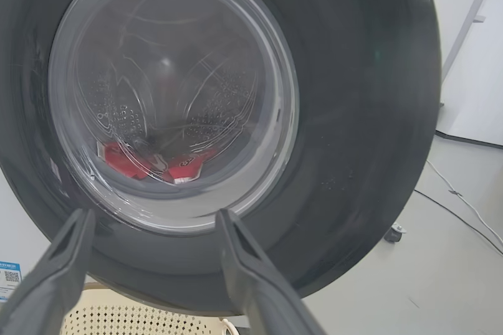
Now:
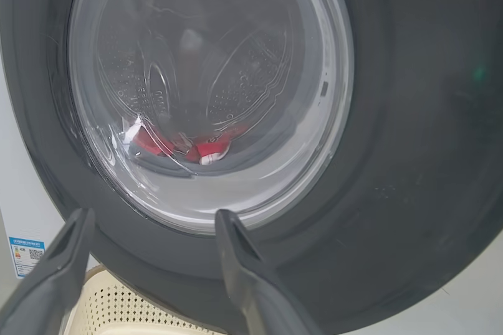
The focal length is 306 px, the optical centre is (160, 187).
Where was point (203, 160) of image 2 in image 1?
[177, 181]
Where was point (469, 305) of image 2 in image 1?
[437, 317]
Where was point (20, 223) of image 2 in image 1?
out of view
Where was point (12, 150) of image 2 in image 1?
out of view
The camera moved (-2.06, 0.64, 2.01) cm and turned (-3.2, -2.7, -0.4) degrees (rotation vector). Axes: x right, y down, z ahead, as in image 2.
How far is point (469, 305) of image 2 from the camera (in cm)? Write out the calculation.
In image 1: (437, 317)
Lens distortion: too large to triangulate
Depth ≈ 75.5 cm
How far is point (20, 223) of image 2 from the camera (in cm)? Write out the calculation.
In image 1: out of view, so can't triangulate
Depth ≈ 58.4 cm
